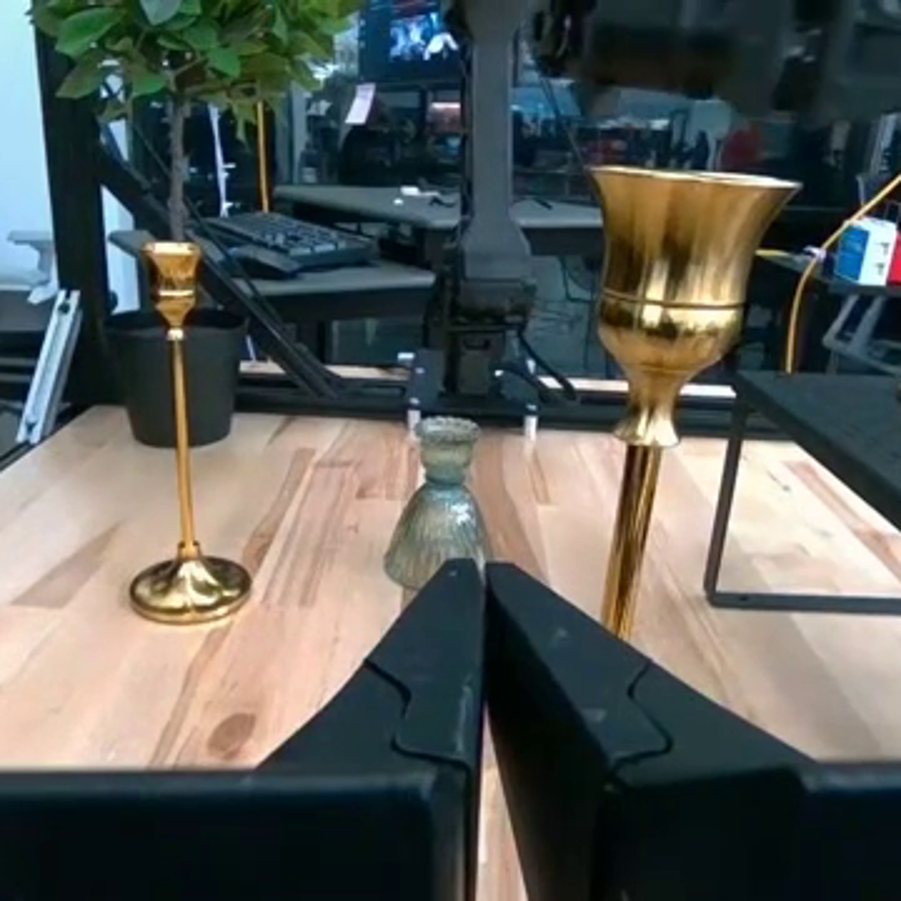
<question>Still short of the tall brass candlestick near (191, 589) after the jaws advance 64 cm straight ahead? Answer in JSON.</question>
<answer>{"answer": false}</answer>
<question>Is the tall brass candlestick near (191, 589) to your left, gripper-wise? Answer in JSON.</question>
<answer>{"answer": true}</answer>
